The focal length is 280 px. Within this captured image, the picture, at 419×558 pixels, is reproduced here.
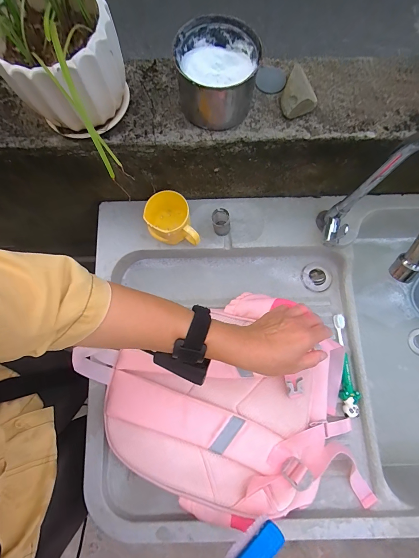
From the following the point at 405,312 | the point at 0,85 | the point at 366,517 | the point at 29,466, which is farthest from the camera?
the point at 405,312

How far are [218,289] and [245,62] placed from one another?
365 mm

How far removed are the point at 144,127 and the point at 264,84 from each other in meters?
0.18

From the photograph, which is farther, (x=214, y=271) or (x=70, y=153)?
(x=214, y=271)

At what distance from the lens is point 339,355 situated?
499 millimetres

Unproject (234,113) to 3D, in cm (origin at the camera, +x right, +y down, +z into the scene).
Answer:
(3.3, -21.7, 37.2)

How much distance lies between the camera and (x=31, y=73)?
0.917ft

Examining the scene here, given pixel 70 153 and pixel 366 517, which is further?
pixel 366 517

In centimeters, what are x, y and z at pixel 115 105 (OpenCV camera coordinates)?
(-12.1, -22.3, 36.5)

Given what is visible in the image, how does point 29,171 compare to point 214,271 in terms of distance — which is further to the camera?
point 214,271

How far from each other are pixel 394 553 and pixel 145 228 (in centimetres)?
170.1

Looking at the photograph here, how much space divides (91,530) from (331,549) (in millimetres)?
1009

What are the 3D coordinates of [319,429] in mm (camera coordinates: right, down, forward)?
(171, 233, 440)

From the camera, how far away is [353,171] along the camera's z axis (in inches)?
18.26

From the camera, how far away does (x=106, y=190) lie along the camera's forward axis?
0.50 meters

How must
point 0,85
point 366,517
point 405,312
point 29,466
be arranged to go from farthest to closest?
point 405,312
point 366,517
point 0,85
point 29,466

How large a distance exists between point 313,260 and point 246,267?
0.14 metres

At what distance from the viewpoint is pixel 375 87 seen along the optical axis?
40.5 cm

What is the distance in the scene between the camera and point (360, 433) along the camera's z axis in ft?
1.59

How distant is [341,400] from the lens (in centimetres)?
49.0

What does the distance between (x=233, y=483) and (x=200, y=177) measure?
0.47 m

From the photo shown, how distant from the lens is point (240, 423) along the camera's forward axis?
442 millimetres

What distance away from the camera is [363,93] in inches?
15.85
